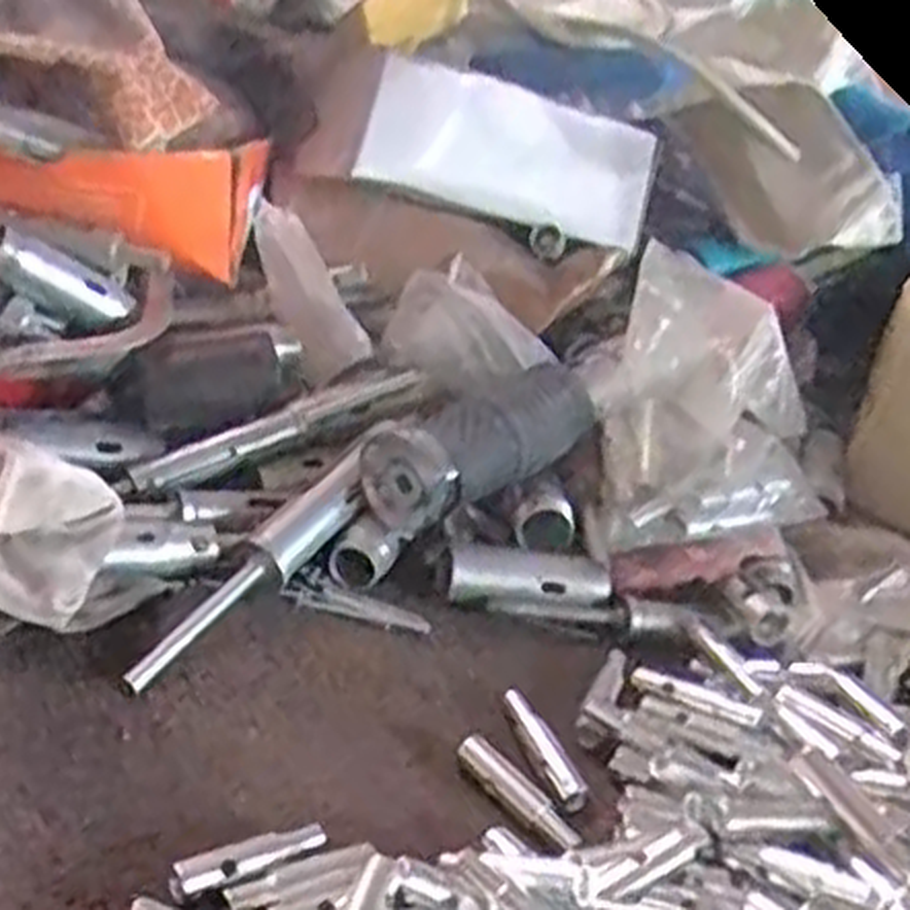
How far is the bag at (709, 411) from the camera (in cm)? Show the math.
Opposite edges: (651, 238), (651, 547)
True size ≈ 13.7 cm
Size in pixels = 547 - 238 = 309 px
Focal length ≈ 1230 px
Depth = focal length · true size / size in pixels = 1230 · 13.7 / 309 = 54.5 cm
